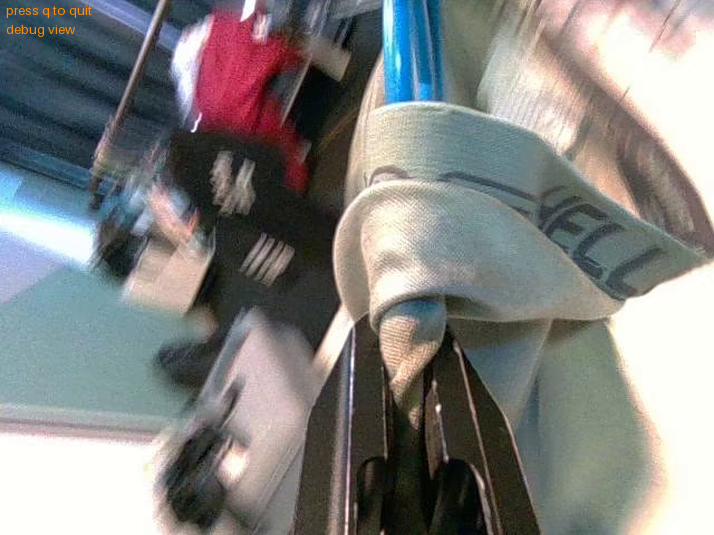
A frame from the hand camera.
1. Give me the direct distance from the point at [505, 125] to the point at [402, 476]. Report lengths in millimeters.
roughly 75 millimetres
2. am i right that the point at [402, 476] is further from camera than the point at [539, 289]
no
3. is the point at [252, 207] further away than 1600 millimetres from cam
no
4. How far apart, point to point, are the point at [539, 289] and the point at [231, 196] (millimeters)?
846 millimetres or so.
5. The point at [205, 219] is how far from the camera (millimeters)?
About 860 millimetres from the camera.
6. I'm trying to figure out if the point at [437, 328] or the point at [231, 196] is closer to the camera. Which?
The point at [437, 328], by the look of it.
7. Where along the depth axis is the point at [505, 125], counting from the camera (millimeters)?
Roughly 100 millimetres from the viewpoint.
